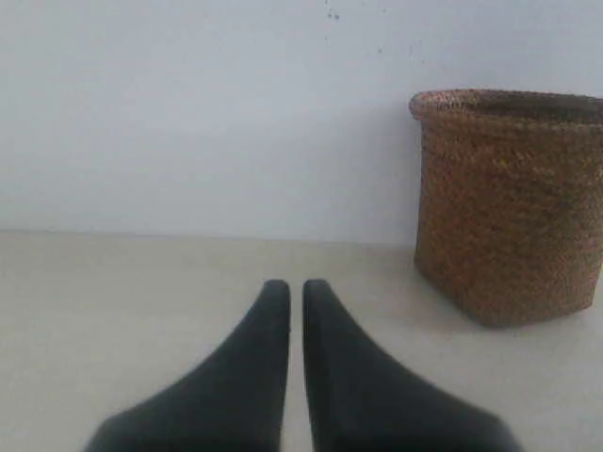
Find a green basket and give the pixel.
No green basket in this image

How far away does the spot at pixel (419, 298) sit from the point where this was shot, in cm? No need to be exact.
About 58cm

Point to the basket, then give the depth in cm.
(514, 201), 47cm

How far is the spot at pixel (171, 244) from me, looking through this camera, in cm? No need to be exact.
About 70cm

